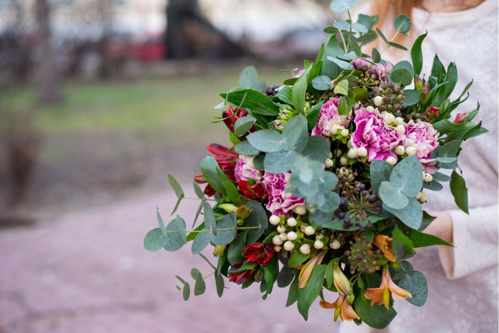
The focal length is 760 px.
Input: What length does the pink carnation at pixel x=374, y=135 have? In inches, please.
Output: 2.5 inches
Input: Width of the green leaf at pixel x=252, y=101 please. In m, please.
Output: 0.021 metres
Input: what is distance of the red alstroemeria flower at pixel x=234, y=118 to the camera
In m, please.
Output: 0.828 metres
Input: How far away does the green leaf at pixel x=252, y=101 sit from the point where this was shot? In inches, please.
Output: 32.2 inches
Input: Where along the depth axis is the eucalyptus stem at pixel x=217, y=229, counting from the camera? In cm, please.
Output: 79.6 centimetres
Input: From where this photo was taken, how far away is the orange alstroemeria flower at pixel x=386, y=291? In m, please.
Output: 0.764 metres
